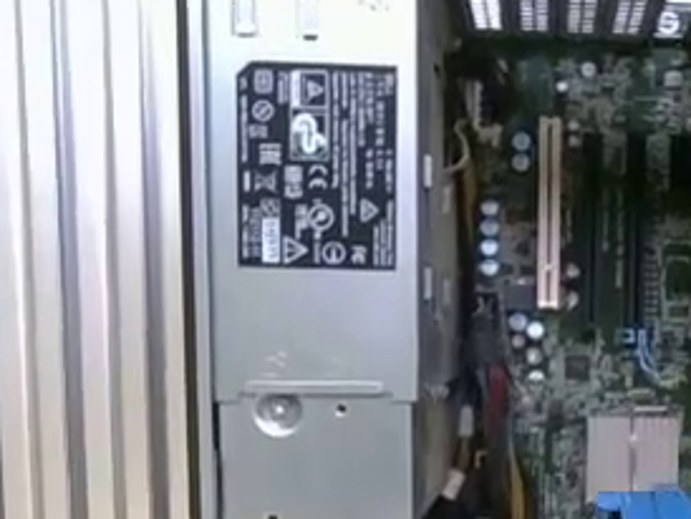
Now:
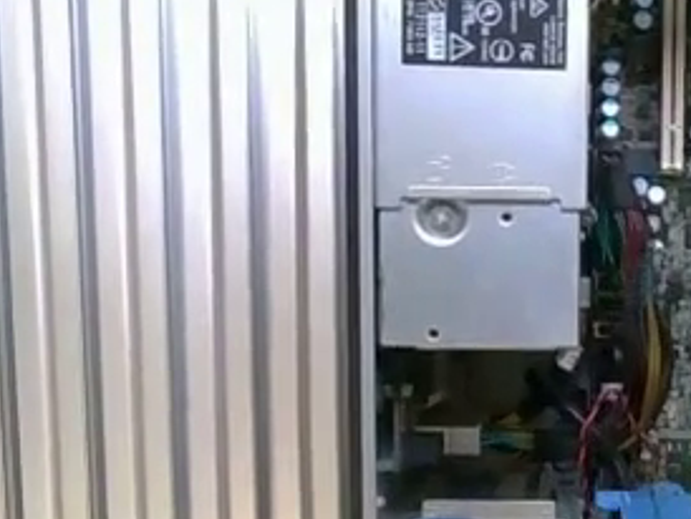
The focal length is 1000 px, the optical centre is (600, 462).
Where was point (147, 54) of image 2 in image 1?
[44, 189]
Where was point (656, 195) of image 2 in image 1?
[535, 330]
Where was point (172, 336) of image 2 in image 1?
[71, 459]
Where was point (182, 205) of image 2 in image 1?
[80, 334]
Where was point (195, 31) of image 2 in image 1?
[90, 167]
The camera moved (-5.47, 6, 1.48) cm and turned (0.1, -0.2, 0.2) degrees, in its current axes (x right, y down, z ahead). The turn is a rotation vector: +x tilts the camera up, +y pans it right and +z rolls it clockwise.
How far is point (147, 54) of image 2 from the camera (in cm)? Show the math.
In image 1: (44, 189)
Lens distortion: small
With the camera's turn undone = (44, 189) rotated by (-0.1, 0.2, -0.2) degrees = (48, 193)
Shift in y = 193 - 54 = 139 px
Pixels from centre = 193 - 462 = -269 px
Depth = (focal length * move down - pixels from centre * move ahead) / shift = (1000 * 6 - (-269) * 1.48) / 139 = (6000 - (-398.12)) / 139 = 6398.12 / 139 = 46.0 cm
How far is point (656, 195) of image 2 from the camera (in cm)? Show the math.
In image 1: (535, 330)
Lens distortion: small
With the camera's turn undone = (535, 330) rotated by (-0.1, 0.2, -0.2) degrees = (538, 332)
Shift in y = 332 - 195 = 137 px
Pixels from centre = 332 - 462 = -130 px
Depth = (focal length * move down - pixels from centre * move ahead) / shift = (1000 * 6 - (-130) * 1.48) / 137 = (6000 - (-192.4)) / 137 = 6192.4 / 137 = 45.2 cm
